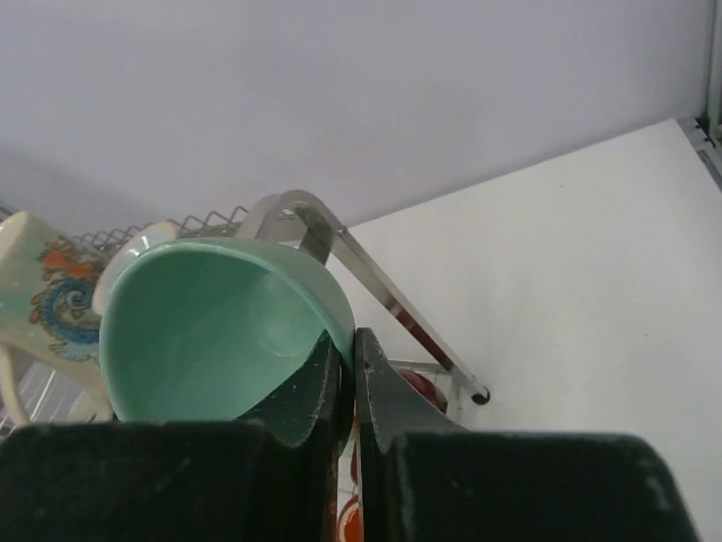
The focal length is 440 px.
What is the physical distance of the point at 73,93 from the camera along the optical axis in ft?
2.192

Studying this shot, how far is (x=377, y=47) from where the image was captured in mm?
600

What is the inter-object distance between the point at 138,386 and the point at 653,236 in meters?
0.617

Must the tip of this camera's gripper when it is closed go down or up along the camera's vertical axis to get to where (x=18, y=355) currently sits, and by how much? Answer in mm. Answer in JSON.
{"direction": "down", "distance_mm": 31}

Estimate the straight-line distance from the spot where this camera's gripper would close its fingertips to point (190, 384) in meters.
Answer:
0.069

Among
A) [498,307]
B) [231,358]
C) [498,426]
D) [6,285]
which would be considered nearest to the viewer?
[231,358]

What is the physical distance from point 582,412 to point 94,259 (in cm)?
49.9

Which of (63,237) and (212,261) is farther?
(63,237)

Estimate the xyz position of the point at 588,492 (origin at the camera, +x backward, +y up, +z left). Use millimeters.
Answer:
(-31, -15, -16)

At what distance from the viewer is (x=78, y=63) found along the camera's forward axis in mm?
630

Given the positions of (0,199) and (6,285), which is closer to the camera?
(6,285)

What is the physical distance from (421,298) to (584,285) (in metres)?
0.230

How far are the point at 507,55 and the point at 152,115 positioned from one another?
54.1 centimetres

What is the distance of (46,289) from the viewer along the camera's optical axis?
10.39 inches

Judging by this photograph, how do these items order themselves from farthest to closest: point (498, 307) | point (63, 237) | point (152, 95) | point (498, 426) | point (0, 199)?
1. point (0, 199)
2. point (152, 95)
3. point (498, 307)
4. point (498, 426)
5. point (63, 237)

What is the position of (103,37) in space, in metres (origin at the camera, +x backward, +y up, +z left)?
(-0.600, 0.325, 0.354)

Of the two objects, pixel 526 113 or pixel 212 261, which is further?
pixel 526 113

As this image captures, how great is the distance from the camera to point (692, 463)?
42.0cm

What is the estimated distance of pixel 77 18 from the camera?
0.581m

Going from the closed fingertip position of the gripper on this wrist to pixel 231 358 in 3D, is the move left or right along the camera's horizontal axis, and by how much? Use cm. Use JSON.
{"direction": "left", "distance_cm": 4.9}

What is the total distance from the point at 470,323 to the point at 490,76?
0.352m

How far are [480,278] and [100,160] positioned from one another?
0.677 meters

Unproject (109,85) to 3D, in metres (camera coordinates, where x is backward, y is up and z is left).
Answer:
(-0.656, 0.284, 0.377)

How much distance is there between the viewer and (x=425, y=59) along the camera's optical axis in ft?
1.998

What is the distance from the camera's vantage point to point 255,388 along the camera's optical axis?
18.2 cm

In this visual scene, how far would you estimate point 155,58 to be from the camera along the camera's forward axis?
2.036ft

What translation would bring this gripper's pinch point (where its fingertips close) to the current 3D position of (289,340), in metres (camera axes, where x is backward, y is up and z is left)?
(-0.035, -0.007, 0.026)
